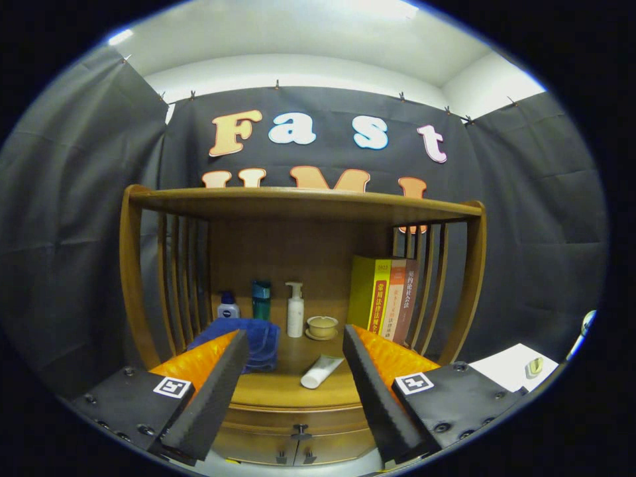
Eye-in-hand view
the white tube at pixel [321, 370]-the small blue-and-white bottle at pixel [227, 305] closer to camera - the white tube
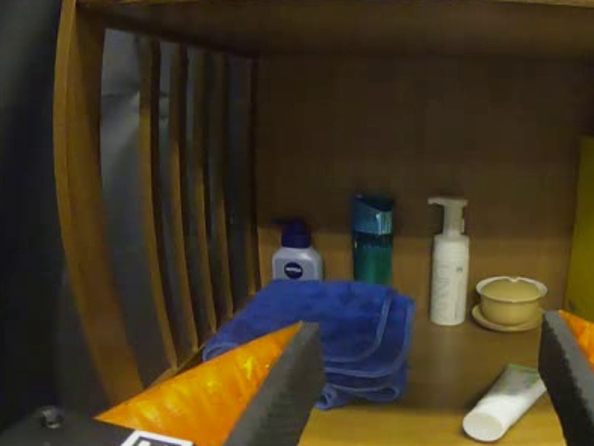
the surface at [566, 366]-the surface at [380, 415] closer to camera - the surface at [566, 366]
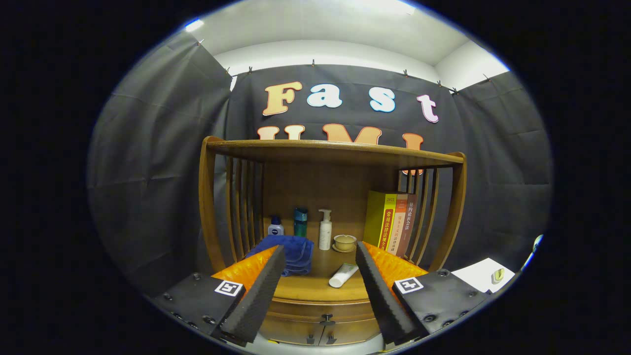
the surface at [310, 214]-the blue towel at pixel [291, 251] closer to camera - the blue towel at pixel [291, 251]
